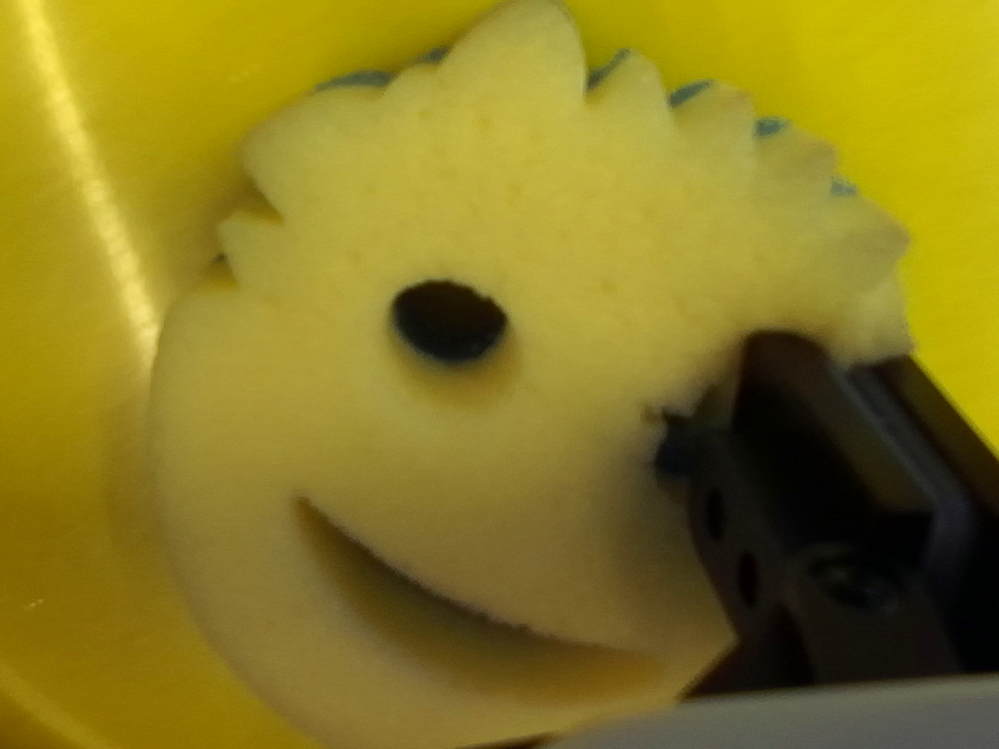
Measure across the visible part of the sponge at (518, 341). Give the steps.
True size ≈ 10.1 cm
Opposite edges: (291, 720), (670, 89)
Apparent size = √((670 - 291)² + (720 - 89)²) = 736 px
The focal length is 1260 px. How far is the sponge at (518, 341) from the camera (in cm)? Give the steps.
Distance from the camera = focal length × true size / apparent size = 1260 × 10.1 / 736 = 17.3 cm
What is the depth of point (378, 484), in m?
0.170
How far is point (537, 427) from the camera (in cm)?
16.2
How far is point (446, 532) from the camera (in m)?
0.170
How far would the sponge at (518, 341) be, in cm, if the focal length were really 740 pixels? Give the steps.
Distance from the camera = focal length × true size / apparent size = 740 × 10.1 / 736 = 10.2 cm
